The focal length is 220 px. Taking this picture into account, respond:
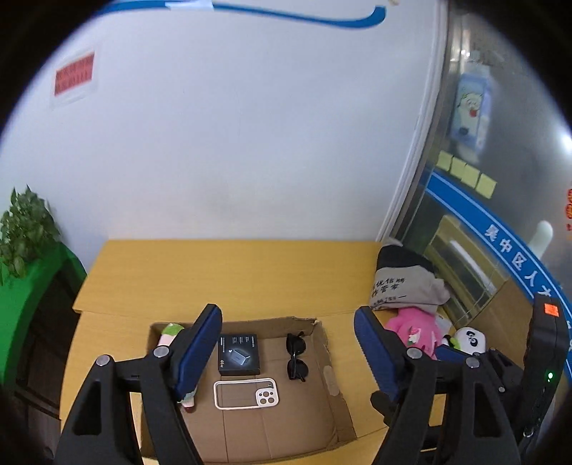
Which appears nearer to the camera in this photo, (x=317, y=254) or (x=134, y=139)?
(x=134, y=139)

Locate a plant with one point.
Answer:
[27,229]

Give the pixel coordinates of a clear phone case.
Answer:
(246, 393)

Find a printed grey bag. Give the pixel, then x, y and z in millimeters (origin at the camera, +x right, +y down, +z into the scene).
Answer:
(408, 286), at (396, 132, 630)

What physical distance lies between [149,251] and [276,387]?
66.6 centimetres

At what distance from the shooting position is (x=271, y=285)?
718 millimetres

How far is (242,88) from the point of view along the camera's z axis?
0.526 m

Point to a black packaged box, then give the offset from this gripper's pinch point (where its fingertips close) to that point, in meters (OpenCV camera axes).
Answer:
(238, 354), offset (-0.112, 0.219, 0.331)

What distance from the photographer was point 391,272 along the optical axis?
736 millimetres

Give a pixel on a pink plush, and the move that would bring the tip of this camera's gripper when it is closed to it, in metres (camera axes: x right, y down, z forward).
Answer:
[417, 331], offset (0.361, 0.201, 0.367)

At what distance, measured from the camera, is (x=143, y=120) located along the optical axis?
506 mm

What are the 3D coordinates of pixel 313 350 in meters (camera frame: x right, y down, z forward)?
(0.072, 0.281, 0.542)

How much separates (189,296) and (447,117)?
119.7 cm

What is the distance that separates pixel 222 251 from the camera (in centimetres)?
81.1

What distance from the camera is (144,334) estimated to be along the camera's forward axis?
484 mm

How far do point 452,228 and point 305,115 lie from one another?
2.321ft

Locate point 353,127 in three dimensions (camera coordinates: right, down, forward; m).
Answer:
(0.234, -0.418, 0.664)

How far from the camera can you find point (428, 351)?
0.474 metres

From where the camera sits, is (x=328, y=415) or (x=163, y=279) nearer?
(x=328, y=415)

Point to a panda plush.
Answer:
(470,340)

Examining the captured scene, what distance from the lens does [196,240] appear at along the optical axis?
835 mm

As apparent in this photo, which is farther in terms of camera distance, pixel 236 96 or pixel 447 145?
pixel 447 145

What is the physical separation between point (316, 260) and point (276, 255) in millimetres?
160
